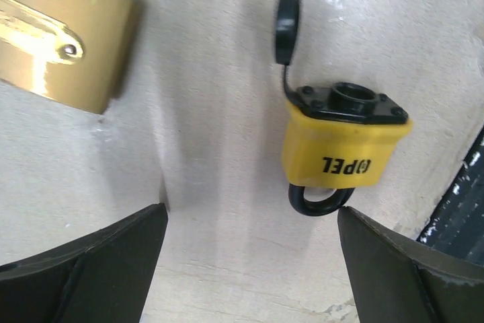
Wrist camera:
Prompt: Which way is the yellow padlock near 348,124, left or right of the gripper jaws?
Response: The yellow padlock near 348,124? right.

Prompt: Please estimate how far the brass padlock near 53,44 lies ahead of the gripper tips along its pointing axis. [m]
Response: That'd be 0.012 m.

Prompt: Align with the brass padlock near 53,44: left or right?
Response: Left, that's it.

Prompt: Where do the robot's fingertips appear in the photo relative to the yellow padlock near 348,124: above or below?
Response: In the photo, the robot's fingertips are below the yellow padlock near 348,124.

